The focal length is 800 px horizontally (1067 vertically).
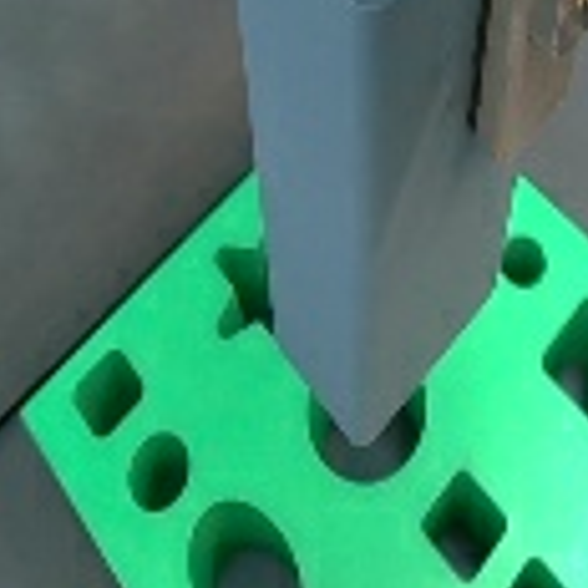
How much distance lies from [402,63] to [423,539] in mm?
241

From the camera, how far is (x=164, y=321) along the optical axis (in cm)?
38.4

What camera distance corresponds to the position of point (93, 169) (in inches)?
19.11

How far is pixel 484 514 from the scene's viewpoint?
0.34m

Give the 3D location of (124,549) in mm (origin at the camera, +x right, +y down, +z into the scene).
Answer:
(-69, 78, 345)

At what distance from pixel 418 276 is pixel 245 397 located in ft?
0.71

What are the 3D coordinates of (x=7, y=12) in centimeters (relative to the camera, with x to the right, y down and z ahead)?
(-19.3, -14.4, 55.0)

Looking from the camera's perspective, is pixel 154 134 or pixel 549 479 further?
pixel 154 134

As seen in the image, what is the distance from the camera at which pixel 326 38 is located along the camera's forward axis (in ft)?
0.37

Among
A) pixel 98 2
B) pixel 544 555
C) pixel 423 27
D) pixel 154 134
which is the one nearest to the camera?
pixel 423 27

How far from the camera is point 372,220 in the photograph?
13.1cm

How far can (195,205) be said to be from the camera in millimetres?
467

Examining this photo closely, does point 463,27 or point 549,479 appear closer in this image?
point 463,27

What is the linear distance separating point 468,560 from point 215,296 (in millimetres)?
148

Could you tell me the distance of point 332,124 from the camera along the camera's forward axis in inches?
4.86

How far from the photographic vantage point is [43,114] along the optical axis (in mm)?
508

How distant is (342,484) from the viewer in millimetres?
342

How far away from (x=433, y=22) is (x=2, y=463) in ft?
1.19

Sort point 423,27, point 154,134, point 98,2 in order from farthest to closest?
point 98,2, point 154,134, point 423,27

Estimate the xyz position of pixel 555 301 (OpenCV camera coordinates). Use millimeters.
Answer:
(122, 3, 361)

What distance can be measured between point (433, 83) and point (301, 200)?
35mm

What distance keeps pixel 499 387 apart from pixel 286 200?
221 millimetres
